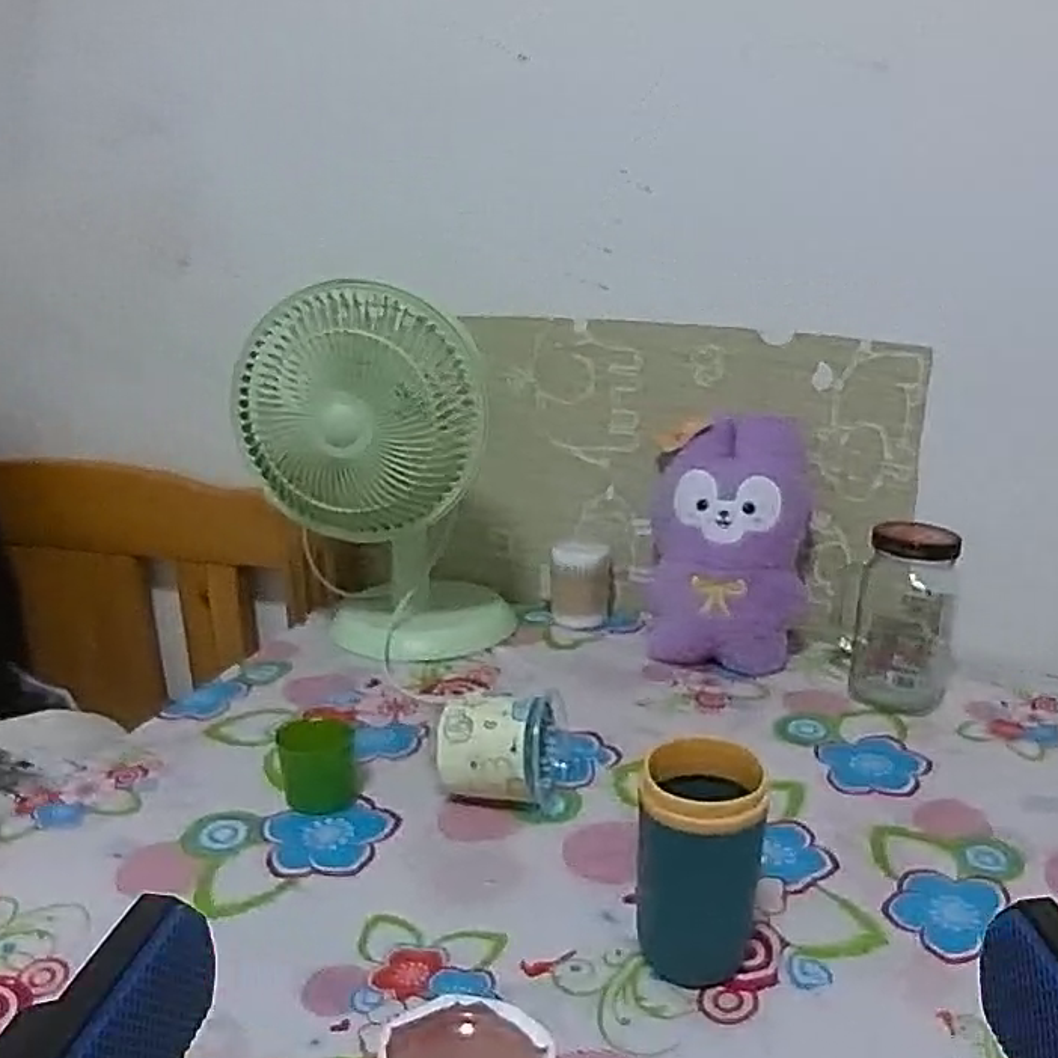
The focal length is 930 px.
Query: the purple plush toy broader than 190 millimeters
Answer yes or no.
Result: no
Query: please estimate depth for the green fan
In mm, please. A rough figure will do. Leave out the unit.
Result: 682
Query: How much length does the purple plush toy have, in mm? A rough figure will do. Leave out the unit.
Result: 221
